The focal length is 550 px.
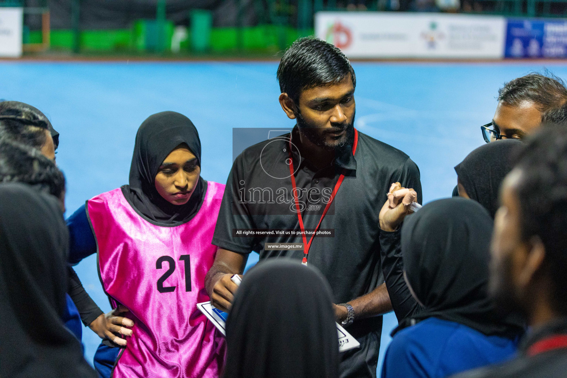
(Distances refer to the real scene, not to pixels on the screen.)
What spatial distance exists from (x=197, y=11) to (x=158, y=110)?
863 cm

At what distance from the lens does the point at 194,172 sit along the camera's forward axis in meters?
2.72

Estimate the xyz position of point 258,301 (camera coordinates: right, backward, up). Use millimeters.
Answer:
(-62, -1390, -283)

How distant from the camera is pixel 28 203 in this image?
5.00 ft

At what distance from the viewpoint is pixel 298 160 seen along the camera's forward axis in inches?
100

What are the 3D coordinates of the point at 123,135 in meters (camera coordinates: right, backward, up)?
(-2.50, -8.57, 0.83)

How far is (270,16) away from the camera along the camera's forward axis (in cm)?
1727

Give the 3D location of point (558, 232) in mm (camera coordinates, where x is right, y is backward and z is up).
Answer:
(562, -1123, -88)

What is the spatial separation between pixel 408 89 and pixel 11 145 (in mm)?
12201

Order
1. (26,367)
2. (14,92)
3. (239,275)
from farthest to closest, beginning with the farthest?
(14,92) → (239,275) → (26,367)

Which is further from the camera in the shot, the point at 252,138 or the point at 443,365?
the point at 252,138

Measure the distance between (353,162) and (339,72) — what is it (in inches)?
15.9

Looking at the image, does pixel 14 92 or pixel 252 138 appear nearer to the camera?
pixel 252 138

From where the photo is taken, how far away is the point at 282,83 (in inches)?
101

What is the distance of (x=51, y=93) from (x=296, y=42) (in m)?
9.47

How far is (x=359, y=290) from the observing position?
2.41 meters

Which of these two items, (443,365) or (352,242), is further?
(352,242)

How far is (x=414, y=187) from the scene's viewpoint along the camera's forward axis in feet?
7.88

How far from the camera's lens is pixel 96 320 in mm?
2607

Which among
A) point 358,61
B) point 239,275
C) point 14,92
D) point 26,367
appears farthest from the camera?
point 358,61

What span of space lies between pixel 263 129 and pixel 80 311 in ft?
4.07

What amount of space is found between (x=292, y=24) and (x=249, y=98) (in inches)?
256

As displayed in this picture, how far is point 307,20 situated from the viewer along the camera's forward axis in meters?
16.9
